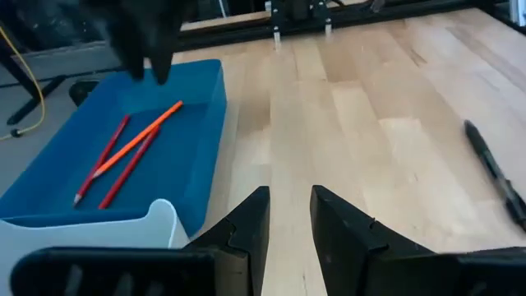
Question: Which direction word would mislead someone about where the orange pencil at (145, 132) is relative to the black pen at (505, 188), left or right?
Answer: right

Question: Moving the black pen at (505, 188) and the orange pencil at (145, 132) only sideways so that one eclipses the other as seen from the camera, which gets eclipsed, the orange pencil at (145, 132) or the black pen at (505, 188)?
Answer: the orange pencil

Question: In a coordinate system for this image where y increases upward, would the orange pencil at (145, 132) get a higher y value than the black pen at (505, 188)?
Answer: yes

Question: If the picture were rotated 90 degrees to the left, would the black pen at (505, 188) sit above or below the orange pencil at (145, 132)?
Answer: above

